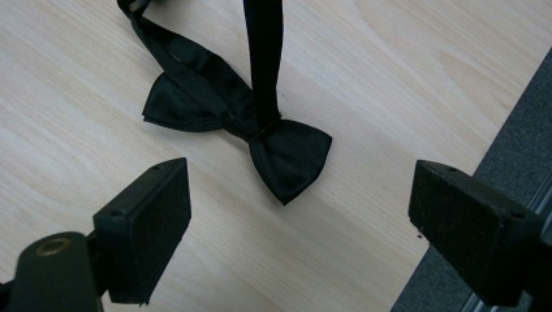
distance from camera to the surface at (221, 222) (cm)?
16.1 cm
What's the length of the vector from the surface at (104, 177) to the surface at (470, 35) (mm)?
242 mm
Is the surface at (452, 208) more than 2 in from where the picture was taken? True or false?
true
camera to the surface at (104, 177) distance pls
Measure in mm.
158 mm
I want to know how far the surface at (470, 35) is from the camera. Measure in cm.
18.2 cm
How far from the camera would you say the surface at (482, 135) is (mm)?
177 mm
